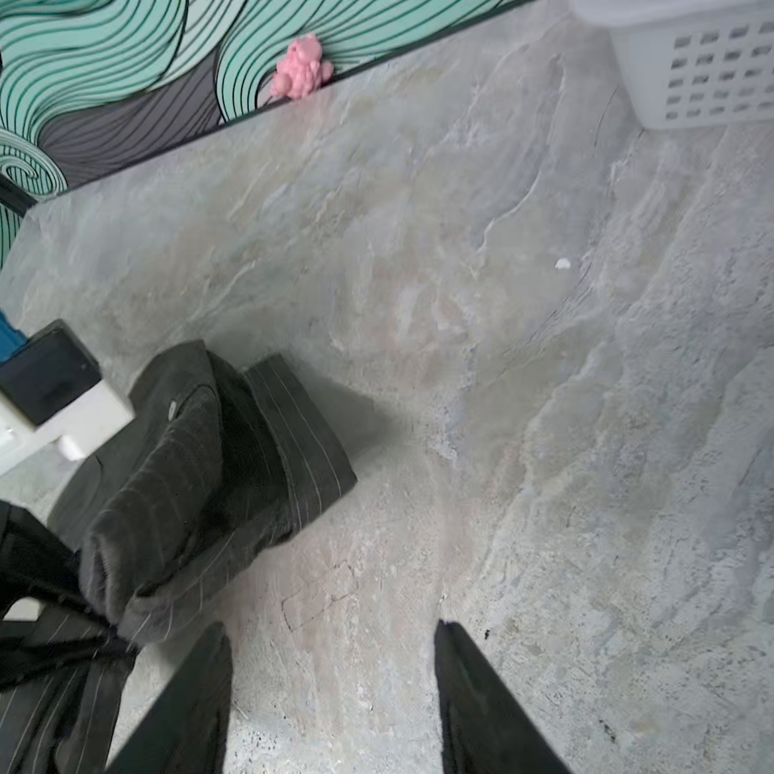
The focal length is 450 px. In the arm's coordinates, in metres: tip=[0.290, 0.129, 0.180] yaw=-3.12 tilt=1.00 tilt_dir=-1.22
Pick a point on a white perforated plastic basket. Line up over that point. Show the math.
White perforated plastic basket: at (720, 61)
Where the gripper would land: (470, 631)
Error right in the image ≈ 0.166 m
Error up in the image ≈ 0.236 m
Image right, in the arm's axes = (cos(yaw), sin(yaw)) = (cos(-3.12), sin(-3.12)) = (-1.000, -0.022)
Image up, in the arm's axes = (-sin(yaw), cos(yaw)) = (0.022, -1.000)
Move = error right · image right + error up · image up = 0.166 · (-1.000, -0.022) + 0.236 · (0.022, -1.000) = (-0.161, -0.240) m
Target = tip + move = (0.290, 0.129) + (-0.161, -0.240) = (0.129, -0.111) m
Length of the move = √((-0.161)² + (-0.240)²) = 0.289 m
Lined up to begin with (within 0.02 m)? 0.289 ≥ 0.02, so no
